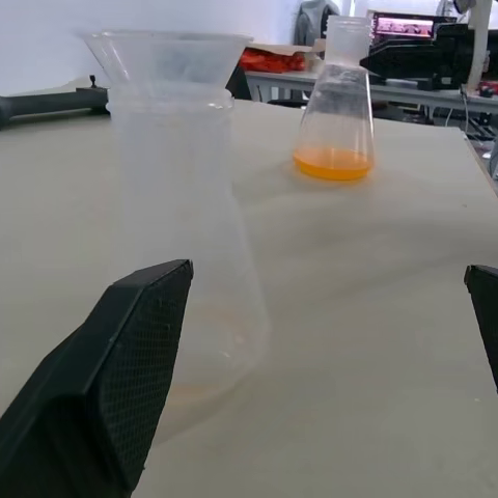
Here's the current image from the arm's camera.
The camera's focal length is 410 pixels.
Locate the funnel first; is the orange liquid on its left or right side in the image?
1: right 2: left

1: right

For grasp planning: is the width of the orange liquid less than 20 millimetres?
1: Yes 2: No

2: No

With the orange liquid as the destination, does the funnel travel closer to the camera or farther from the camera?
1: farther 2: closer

1: farther

